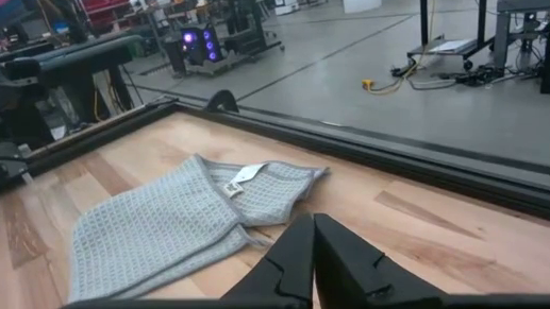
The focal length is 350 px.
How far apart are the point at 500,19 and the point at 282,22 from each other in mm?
3949

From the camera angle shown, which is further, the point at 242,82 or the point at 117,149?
the point at 242,82

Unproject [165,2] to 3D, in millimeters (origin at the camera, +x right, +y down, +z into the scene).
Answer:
(-1659, -2299, 5291)

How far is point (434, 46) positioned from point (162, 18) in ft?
13.95

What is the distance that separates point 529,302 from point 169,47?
5.75 meters

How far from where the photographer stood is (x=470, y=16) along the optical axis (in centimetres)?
389.5

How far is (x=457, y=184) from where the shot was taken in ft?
1.07

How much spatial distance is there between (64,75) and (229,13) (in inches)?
171.91

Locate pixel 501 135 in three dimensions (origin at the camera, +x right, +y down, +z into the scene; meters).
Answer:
(1.278, -0.108, 1.929)

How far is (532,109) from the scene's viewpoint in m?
2.10

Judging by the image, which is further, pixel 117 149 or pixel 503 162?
pixel 503 162

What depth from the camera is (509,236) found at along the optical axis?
26.7 centimetres

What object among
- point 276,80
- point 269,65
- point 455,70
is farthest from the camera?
point 269,65

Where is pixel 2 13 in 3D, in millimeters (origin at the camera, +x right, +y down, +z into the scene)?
(-667, -346, 854)

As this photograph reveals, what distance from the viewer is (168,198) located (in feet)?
1.30

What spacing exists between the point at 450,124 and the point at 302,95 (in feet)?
4.87

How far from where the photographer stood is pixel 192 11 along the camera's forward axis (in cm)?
509.6

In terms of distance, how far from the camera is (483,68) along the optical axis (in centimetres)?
275.2

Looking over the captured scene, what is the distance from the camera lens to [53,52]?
1.10 meters

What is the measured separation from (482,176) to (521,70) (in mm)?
2827

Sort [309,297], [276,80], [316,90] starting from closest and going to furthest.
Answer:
[309,297] < [316,90] < [276,80]

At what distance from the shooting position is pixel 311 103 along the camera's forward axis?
3096 mm

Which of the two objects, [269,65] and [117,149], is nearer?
[117,149]
